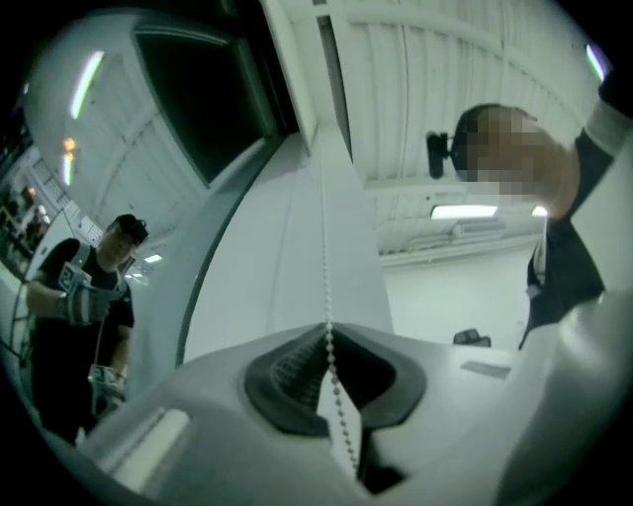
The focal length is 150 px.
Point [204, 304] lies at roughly 222 millimetres from the camera.
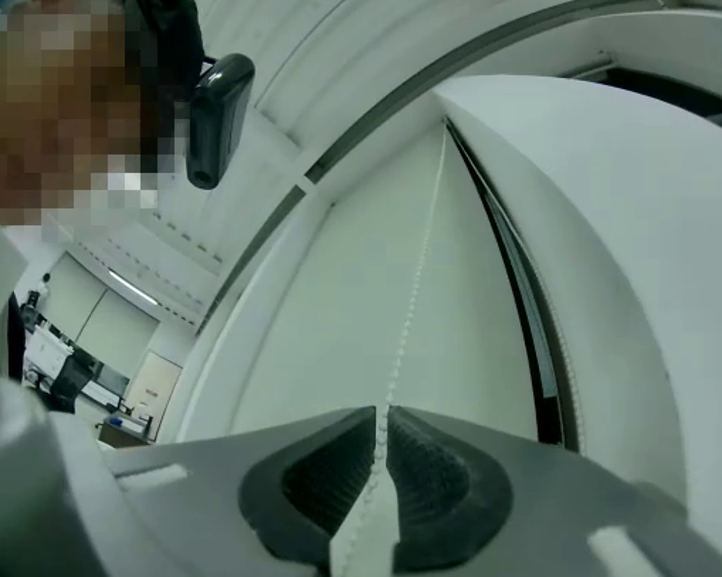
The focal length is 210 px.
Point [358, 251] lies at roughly 523 millimetres from the camera.
